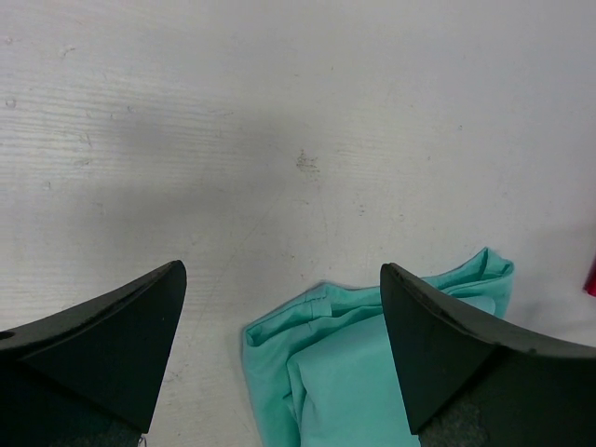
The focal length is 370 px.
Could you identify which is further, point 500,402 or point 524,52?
point 524,52

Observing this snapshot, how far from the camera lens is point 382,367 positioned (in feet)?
0.884

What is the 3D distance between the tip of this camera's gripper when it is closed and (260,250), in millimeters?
104

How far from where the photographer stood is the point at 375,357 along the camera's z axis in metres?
0.266

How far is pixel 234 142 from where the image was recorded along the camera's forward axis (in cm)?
23.0

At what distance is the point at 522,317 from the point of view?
0.381 m

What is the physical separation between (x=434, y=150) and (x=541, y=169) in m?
0.135

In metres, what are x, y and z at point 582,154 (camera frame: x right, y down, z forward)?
(0.289, -0.074, 0.364)

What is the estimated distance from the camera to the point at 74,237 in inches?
8.14

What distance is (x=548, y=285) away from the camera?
0.388 m

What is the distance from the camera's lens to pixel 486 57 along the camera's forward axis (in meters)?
0.293

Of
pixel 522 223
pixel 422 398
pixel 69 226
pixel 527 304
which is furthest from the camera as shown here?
pixel 527 304

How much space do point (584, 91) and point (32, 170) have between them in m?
0.455

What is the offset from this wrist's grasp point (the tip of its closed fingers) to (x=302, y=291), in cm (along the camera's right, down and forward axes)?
(1.0, 3.0, 12.2)

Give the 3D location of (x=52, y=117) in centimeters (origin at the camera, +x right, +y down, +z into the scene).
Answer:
(-12.9, -5.8, 19.1)

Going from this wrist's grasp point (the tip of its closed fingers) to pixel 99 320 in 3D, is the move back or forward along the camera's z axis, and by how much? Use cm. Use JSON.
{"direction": "back", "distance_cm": 6.3}

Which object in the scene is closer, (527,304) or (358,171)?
(358,171)

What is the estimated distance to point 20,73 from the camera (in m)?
0.182

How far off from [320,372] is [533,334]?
0.630 feet

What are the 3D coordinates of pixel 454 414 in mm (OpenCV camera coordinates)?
(35, 41, 80)

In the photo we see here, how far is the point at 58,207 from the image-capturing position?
0.201m

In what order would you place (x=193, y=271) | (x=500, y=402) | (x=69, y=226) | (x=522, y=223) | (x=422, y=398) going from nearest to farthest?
1. (x=500, y=402)
2. (x=422, y=398)
3. (x=69, y=226)
4. (x=193, y=271)
5. (x=522, y=223)

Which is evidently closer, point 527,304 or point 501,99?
point 501,99

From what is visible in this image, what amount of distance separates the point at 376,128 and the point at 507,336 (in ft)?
0.705

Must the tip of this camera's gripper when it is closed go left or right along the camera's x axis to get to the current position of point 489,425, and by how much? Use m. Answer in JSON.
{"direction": "right", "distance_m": 0.041}

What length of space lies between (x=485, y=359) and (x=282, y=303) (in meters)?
0.207

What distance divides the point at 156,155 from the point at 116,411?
0.155 metres
